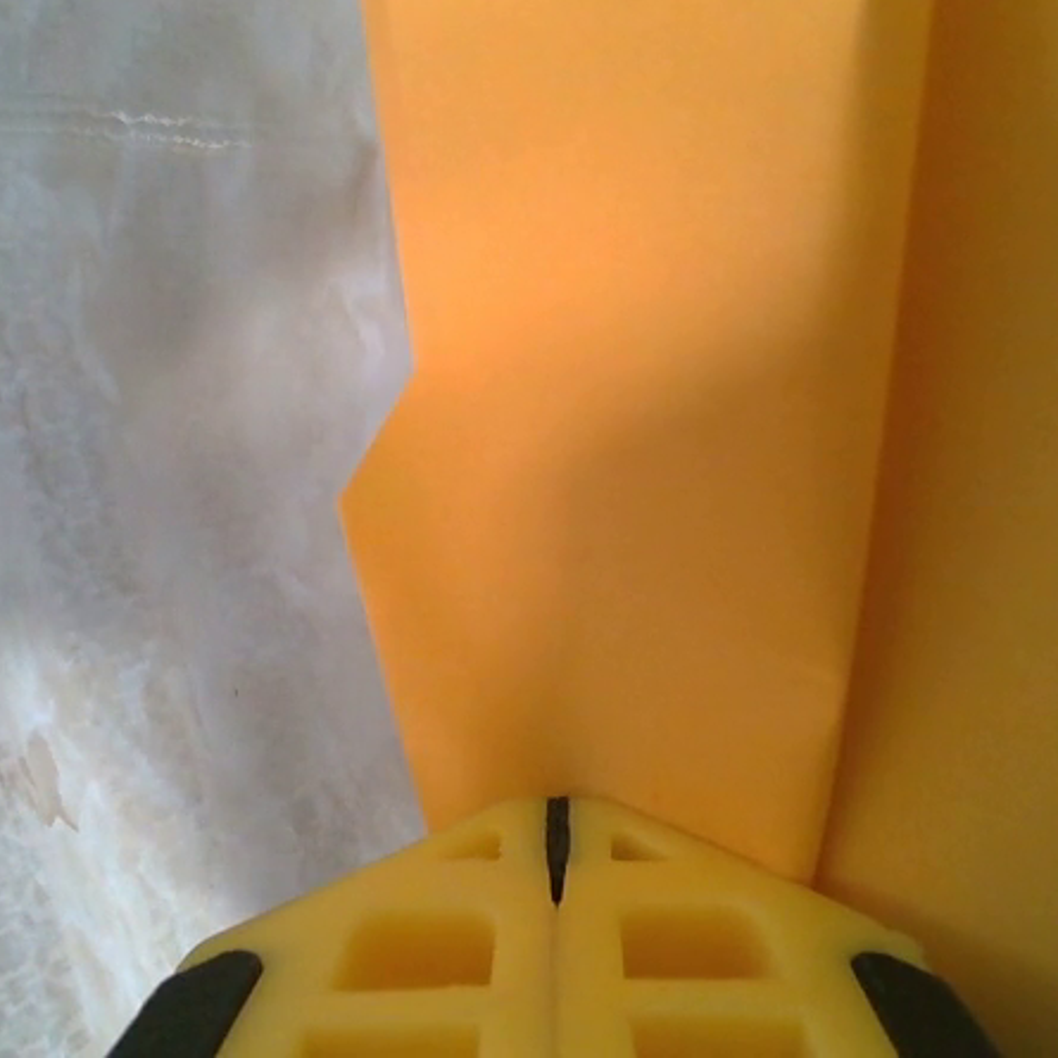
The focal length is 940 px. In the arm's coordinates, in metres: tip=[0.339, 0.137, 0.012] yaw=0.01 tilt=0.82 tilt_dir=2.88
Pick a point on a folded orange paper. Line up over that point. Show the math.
Folded orange paper: pixel (628, 393)
Spot straight below the gripper: (587, 836)
Error right in the picture: about 0.007 m
Error up in the picture: about 0.046 m
Picture right, in the arm's axes = (cos(yaw), sin(yaw)) = (cos(0.01), sin(0.01)) = (1.000, 0.010)
Picture up, in the arm's axes = (-sin(yaw), cos(yaw)) = (-0.010, 1.000)
Move = error right * picture right + error up * picture up = 0.007 * (1.000, 0.010) + 0.046 * (-0.010, 1.000) = (0.007, 0.046) m
Goal = tip + move = (0.339, 0.137) + (0.007, 0.046) = (0.346, 0.183) m
Distance to move = sqrt(0.007^2 + 0.046^2) = 0.047 m
Lined up before moving (within 0.02 m)? 0.047 >= 0.02, so no
